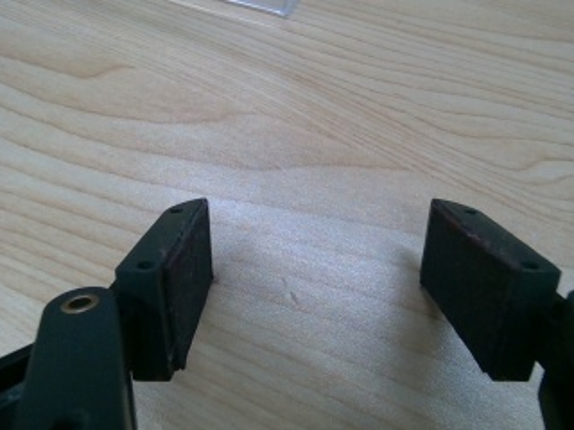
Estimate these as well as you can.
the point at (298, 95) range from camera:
0.142 meters
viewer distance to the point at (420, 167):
0.128 meters
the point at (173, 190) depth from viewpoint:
0.123 meters
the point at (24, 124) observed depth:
0.136 meters
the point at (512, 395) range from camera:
0.095 meters
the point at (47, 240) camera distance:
0.115 meters
